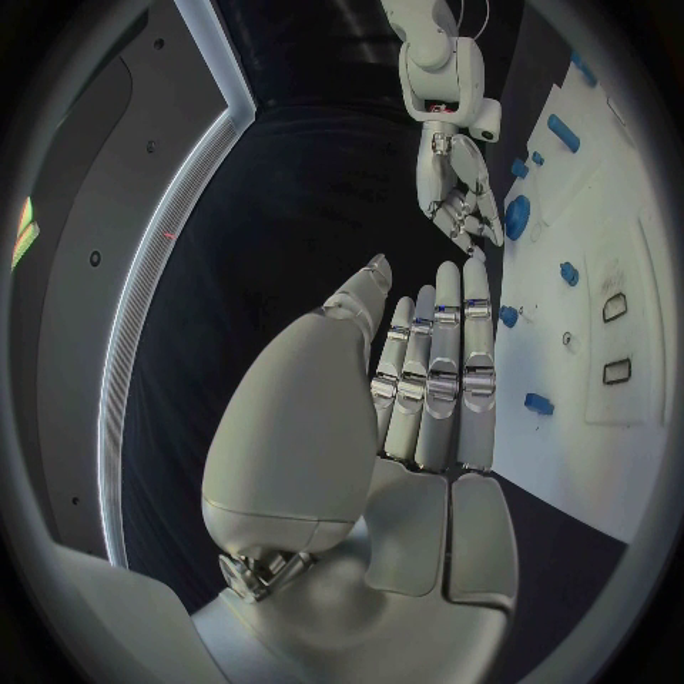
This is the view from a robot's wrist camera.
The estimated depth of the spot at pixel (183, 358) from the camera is 27.5 inches.
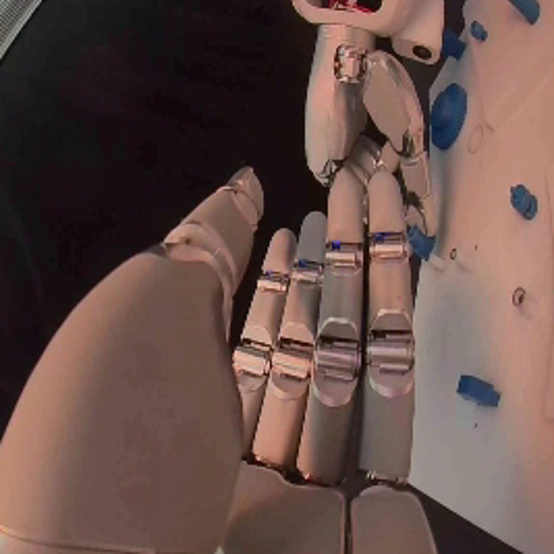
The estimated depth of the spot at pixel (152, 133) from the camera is 25.5 inches.
